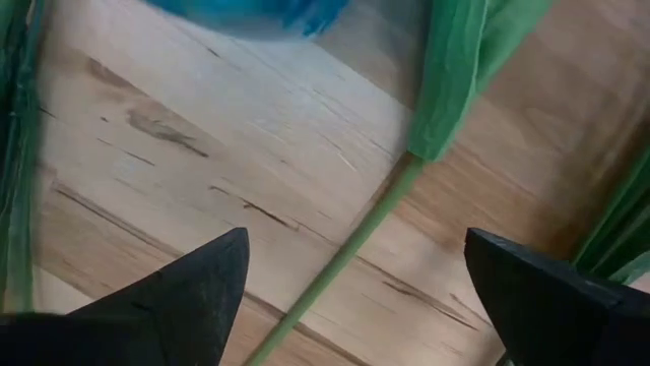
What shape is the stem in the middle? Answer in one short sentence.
It is long, thin and mostly straight.
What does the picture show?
A gripper's two dark fingers are above a wooden surface with green artificial-looking stems and leaves and part of a shiny blue object.
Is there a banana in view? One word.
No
What depth does the camera see the point @ (x=244, y=15) at? Roughly is fine.
Approximately 10 cm.
Is the distance from the camera to the spot at (x=439, y=31) smaller than the distance from the camera to the green stem @ (x=335, y=266)? True or false?
true
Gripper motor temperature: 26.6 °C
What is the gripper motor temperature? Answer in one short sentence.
The gripper motor temperature is 26.6 °C.
